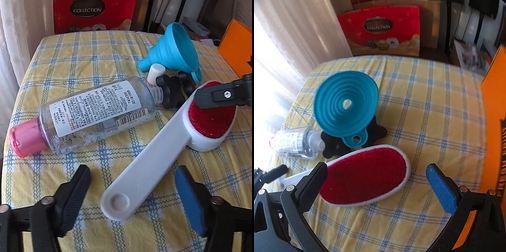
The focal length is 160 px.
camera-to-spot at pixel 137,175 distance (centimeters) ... 10.8
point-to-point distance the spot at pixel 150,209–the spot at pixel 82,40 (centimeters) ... 25.1
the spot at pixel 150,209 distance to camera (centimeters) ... 11.1
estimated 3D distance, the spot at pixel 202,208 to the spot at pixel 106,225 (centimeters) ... 6.9
